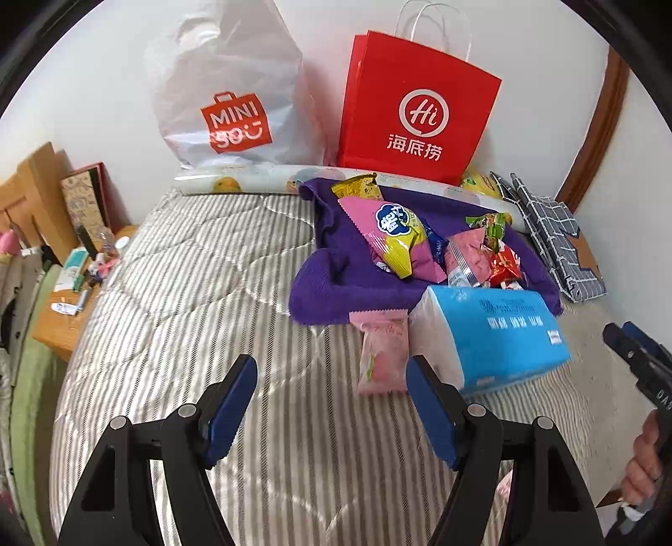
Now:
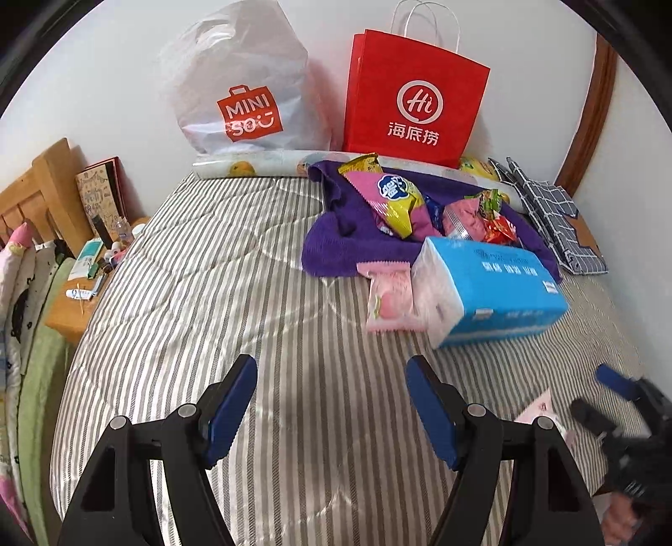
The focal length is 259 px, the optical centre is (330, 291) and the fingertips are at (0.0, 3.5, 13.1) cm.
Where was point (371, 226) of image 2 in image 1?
[367, 261]
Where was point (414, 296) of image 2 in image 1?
[411, 348]
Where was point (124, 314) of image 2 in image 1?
[103, 360]
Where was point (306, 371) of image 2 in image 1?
[294, 438]
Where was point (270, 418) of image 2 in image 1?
[259, 485]
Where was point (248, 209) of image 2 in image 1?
[231, 235]
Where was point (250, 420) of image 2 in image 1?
[239, 485]
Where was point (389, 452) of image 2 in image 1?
[377, 515]
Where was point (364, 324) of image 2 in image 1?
[356, 385]
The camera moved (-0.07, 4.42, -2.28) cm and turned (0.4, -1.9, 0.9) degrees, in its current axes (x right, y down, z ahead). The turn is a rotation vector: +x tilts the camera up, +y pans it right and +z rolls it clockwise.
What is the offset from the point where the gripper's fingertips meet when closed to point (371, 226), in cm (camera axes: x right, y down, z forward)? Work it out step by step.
Match in image 1: (367, 261)
Lens distortion: small
Without the rotation = (367, 261) rotated by (-0.4, 1.9, -0.9) degrees = (375, 262)
Disparity in y = 262 - 226 = 36 px
Pixels from centre = 262 - 291 = -29 px
Depth = (focal length * move down - pixels from centre * move ahead) / disparity = (259 * 4.42 - (-29) * (-2.28)) / 36 = (1144.78 - 66.12) / 36 = 1078.66 / 36 = 30.0 cm
Right of the camera: about 4.8 cm
Down from the camera: about -7.8 cm
Offset = (right, down, depth) - fingertips = (4.8, -7.8, 30.0) - (0.0, 3.5, 13.1) = (4.8, -11.3, 16.9) cm
Between the fingers? no
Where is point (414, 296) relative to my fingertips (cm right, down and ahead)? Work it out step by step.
Match in image 1: (411, 348)
Lens distortion: small
Without the rotation = (411, 348) rotated by (-0.4, 1.9, -0.9) degrees = (422, 349)
Disparity in y = 349 - 296 = 53 px
Pixels from centre = 349 - 291 = 58 px
Depth = (focal length * move down - pixels from centre * move ahead) / disparity = (259 * 4.42 - 58 * (-2.28)) / 53 = (1144.78 - (-132.24)) / 53 = 1277.02 / 53 = 24.1 cm
Right of the camera: about 8.1 cm
Down from the camera: about 0.4 cm
Offset = (right, down, depth) - fingertips = (8.1, 0.4, 24.1) - (0.0, 3.5, 13.1) = (8.1, -3.1, 11.0) cm
Between the fingers? no
